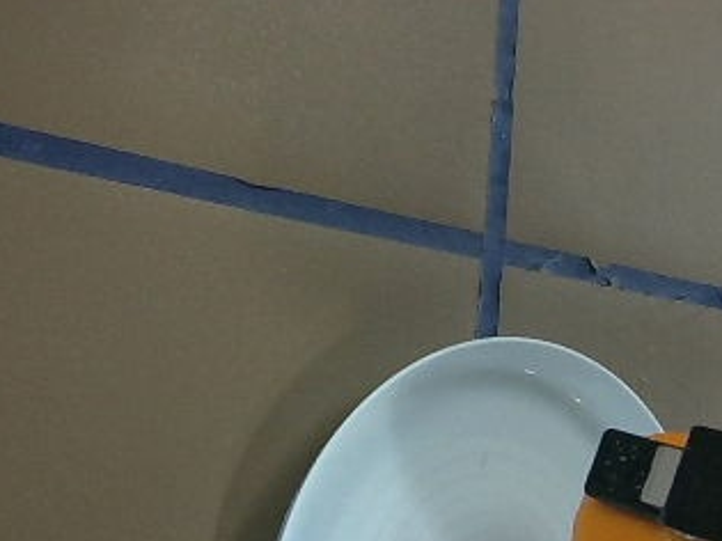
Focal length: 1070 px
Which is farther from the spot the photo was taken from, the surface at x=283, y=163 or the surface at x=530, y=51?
The surface at x=530, y=51 is more distant.
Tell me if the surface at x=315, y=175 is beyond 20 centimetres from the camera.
Yes
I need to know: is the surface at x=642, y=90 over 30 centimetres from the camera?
Yes
